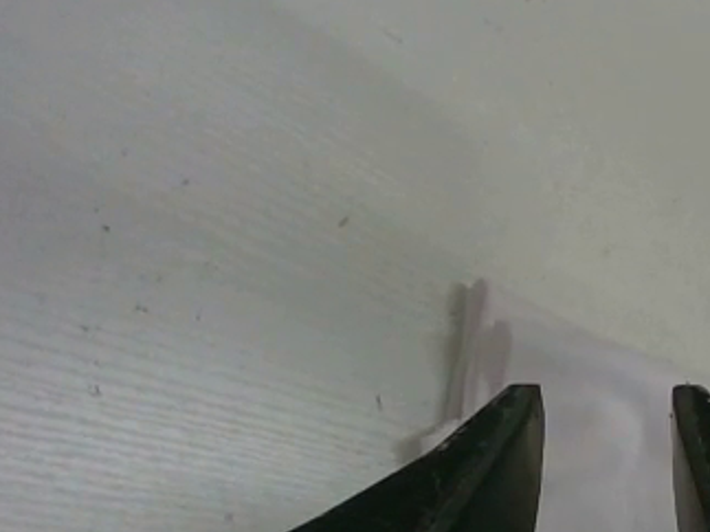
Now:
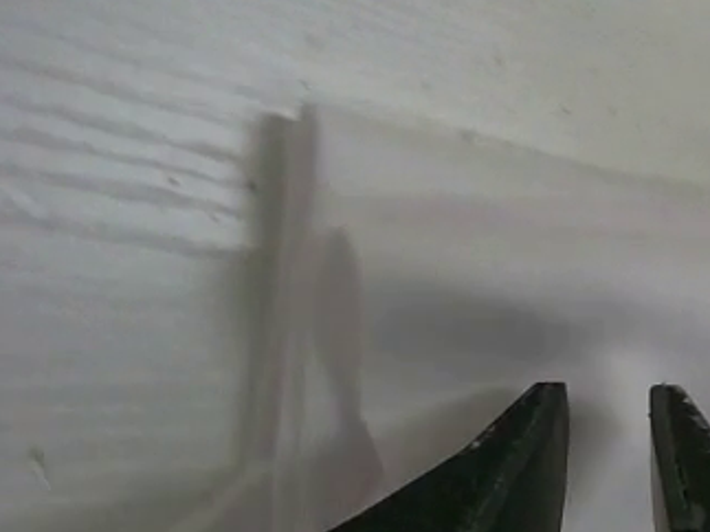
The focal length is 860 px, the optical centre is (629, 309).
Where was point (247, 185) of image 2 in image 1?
[450, 313]
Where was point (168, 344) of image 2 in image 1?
[424, 366]
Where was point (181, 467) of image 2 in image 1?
[424, 418]
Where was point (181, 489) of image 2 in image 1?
[423, 427]
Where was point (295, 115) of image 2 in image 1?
[472, 286]
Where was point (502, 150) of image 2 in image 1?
[546, 315]
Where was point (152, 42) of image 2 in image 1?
[428, 251]
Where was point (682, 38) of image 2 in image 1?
[625, 278]
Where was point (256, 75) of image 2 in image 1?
[458, 268]
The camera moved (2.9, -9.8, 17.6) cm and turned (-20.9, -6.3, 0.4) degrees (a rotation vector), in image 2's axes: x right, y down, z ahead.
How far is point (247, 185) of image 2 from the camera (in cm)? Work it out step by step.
Same point in image 1: (450, 313)
Lens distortion: small
Without the rotation = (450, 313) rotated by (20.9, 6.3, -0.4) degrees = (538, -11)
Disparity in x = 538 - 247 = 291 px
Pixels from centre = 538 - 629 = -91 px
Depth = (focal length * move right - pixels from centre * move ahead) / disparity = (860 * 2.9 - (-91) * 17.6) / 291 = (2494 - (-1601.6)) / 291 = 4095.6 / 291 = 14.1 cm
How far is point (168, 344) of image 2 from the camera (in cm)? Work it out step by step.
Same point in image 1: (424, 366)
Lens distortion: small
Without the rotation = (424, 366) rotated by (20.9, 6.3, -0.4) degrees = (515, 47)
Disparity in x = 515 - 168 = 347 px
Pixels from centre = 515 - 629 = -114 px
Depth = (focal length * move right - pixels from centre * move ahead) / disparity = (860 * 2.9 - (-114) * 17.6) / 347 = (2494 - (-2006.4)) / 347 = 4500.4 / 347 = 13.0 cm
